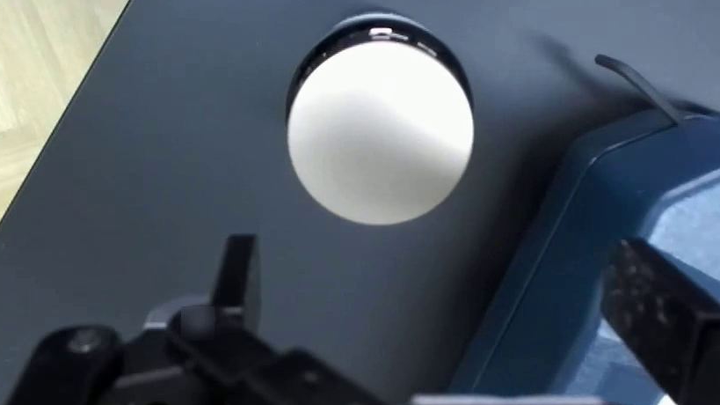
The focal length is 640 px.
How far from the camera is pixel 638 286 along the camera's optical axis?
0.148 m

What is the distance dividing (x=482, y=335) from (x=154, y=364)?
238 millimetres

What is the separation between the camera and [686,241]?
224 millimetres

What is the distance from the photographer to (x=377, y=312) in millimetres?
338

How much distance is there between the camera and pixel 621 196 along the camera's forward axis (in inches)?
9.41

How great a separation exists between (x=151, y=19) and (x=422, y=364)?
0.221 metres

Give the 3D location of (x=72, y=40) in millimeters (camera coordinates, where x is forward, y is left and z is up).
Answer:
(1024, 473, 265)

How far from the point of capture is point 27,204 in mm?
321

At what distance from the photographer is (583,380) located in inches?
9.45

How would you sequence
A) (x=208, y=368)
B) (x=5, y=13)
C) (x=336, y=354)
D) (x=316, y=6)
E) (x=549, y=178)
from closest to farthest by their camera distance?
1. (x=208, y=368)
2. (x=316, y=6)
3. (x=549, y=178)
4. (x=336, y=354)
5. (x=5, y=13)

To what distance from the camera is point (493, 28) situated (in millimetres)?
292

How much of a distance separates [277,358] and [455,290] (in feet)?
0.806

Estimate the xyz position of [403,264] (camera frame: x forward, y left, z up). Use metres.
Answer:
(0.329, -0.022, -0.031)

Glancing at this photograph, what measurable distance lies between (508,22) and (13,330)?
0.303m

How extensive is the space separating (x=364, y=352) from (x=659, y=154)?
0.579 feet

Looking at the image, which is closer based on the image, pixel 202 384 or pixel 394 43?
pixel 202 384

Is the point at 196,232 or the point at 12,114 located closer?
the point at 196,232

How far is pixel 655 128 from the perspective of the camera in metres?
0.264

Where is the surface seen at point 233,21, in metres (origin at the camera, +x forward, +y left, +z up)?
(0.291, 0.058, 0.083)

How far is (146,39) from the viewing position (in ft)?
0.963

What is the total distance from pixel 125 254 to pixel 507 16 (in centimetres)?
22.1

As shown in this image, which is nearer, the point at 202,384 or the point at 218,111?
the point at 202,384

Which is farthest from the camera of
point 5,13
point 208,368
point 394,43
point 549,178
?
point 5,13
